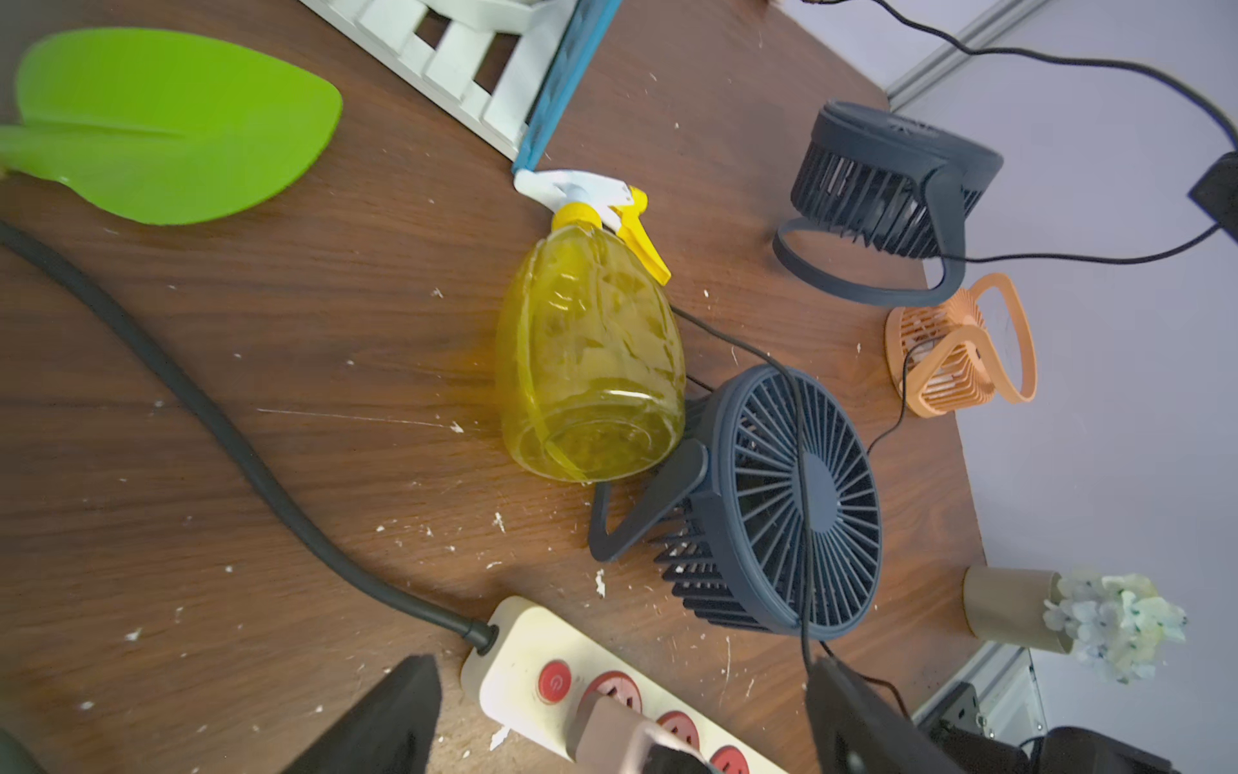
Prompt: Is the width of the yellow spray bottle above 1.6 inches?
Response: yes

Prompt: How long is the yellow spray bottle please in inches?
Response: 7.2

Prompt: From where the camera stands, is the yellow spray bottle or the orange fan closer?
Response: yellow spray bottle

